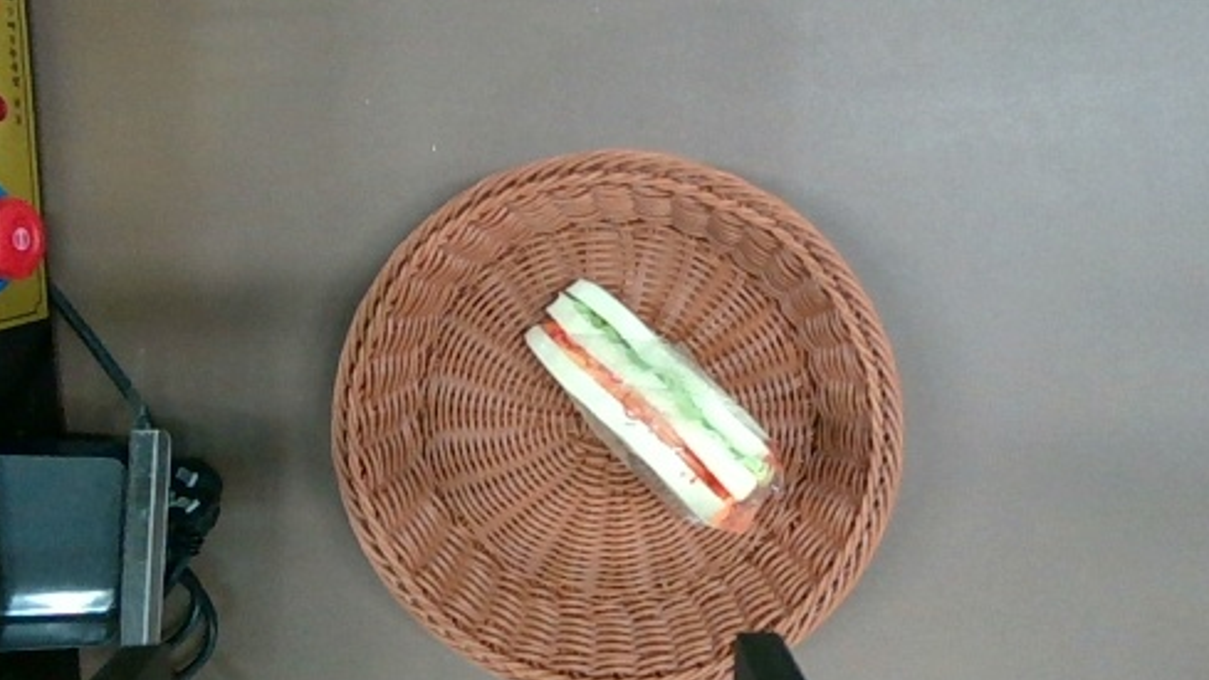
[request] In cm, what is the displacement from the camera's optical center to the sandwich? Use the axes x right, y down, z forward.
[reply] (2.6, 3.7, 44.9)
